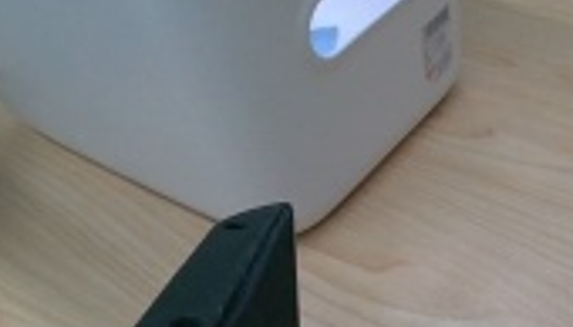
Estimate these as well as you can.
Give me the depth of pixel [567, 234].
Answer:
about 315 millimeters
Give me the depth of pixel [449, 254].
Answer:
about 324 millimeters
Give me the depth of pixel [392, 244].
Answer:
about 338 millimeters
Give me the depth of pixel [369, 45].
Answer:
about 321 millimeters
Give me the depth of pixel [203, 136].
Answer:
about 311 millimeters
